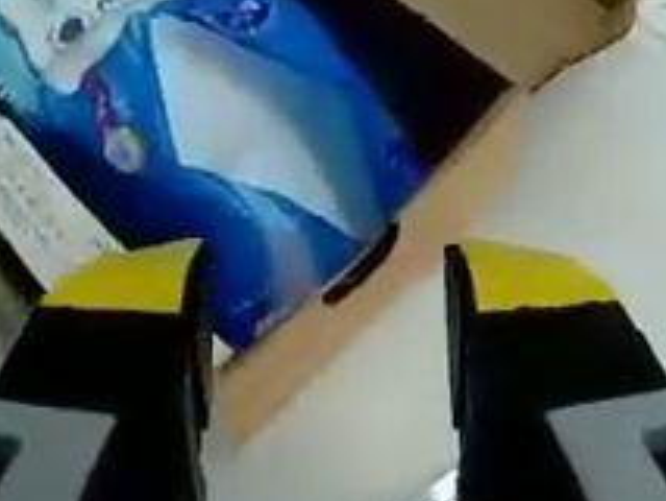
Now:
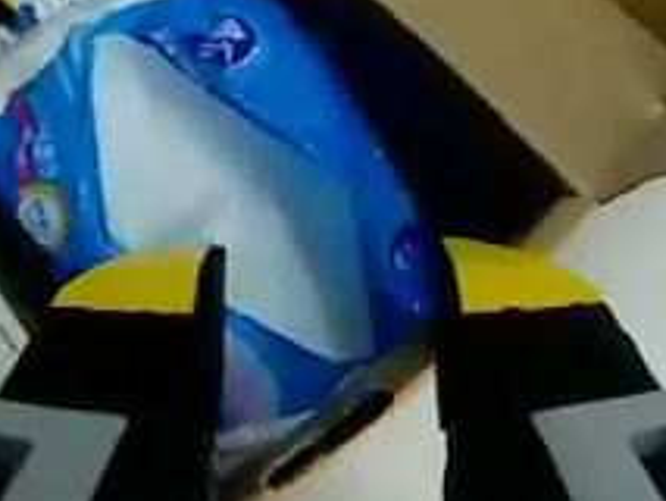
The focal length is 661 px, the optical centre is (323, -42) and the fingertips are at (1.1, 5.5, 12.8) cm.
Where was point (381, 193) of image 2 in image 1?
[373, 110]
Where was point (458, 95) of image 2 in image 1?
[423, 31]
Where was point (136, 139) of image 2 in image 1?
[188, 88]
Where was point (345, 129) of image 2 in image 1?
[343, 68]
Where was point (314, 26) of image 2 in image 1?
[308, 0]
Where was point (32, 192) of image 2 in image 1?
[114, 134]
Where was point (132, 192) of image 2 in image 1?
[190, 126]
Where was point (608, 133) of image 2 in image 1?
[539, 49]
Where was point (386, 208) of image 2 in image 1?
[378, 120]
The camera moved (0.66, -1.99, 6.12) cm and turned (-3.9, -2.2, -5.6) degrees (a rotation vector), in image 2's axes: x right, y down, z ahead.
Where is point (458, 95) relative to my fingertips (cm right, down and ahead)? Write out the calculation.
Same point in image 1: (423, 31)
Lens distortion: small
Corrected for the turn = (423, 31) rotated by (3.9, 2.2, 5.6) degrees = (443, -3)
Parallax in y = -3 - 95 = -98 px
Pixels from centre = -3 - (-42) = 39 px
Depth = (focal length · move down - pixels from centre · move ahead) / parallax = (661 · (-1.99) - 39 · 6.12) / (-98) = (-1315.39 - 238.68) / (-98) = -1554.07 / (-98) = 15.9 cm
Right of the camera = (x - centre x) · depth / focal length = (458 - 323) · 15.9 / 661 = 3.2 cm
Down from the camera = (y - centre y) · depth / focal length = (95 - (-42)) · 15.9 / 661 = 3.3 cm
Offset = (right, down, depth) - fingertips = (3.2, 3.3, 15.9) - (1.1, 5.5, 12.8) = (2.1, -2.2, 3.1) cm
Would closing now pinch that exact spot? no
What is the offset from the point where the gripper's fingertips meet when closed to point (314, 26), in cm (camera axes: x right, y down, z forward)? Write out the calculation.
Same point in image 1: (308, 0)
Lens distortion: small
Corrected for the turn = (308, 0) rotated by (3.9, 2.2, 5.6) degrees = (332, -45)
Parallax in y = -45 - 26 = -71 px
Pixels from centre = -45 - (-42) = -3 px
Depth = (focal length · move down - pixels from centre · move ahead) / parallax = (661 · (-1.99) - (-3) · 6.12) / (-71) = (-1315.39 - (-18.36)) / (-71) = -1297.03 / (-71) = 18.3 cm
Right of the camera = (x - centre x) · depth / focal length = (314 - 323) · 18.3 / 661 = -0.2 cm
Down from the camera = (y - centre y) · depth / focal length = (26 - (-42)) · 18.3 / 661 = 1.9 cm
Offset = (right, down, depth) - fingertips = (-0.2, 1.9, 18.3) - (1.1, 5.5, 12.8) = (-1.3, -3.6, 5.5) cm
Would closing now pinch that exact spot? no
